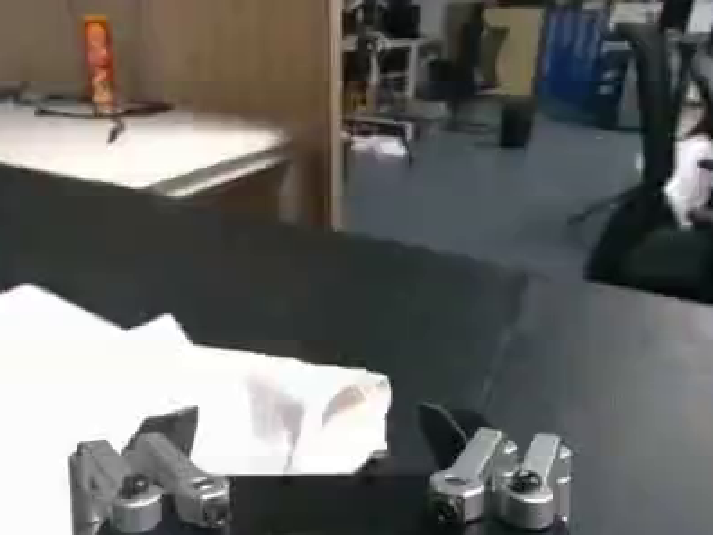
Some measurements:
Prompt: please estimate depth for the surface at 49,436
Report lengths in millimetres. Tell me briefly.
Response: The surface at 49,436 is at a depth of 258 millimetres.

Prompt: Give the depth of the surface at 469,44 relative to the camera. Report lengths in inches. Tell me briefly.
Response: The distance from the camera to the surface at 469,44 is 268.1 inches.

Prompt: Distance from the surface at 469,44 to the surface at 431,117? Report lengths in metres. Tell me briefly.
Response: Between the surface at 431,117 and the surface at 469,44, the distance is 1.499 metres.

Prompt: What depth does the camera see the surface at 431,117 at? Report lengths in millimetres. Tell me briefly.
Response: Along the camera's viewing axis, the surface at 431,117 is 5878 millimetres out.

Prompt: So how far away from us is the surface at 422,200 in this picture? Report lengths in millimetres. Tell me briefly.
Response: The z-distance from the camera to the surface at 422,200 is 3742 millimetres.

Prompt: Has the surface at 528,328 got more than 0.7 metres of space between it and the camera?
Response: No

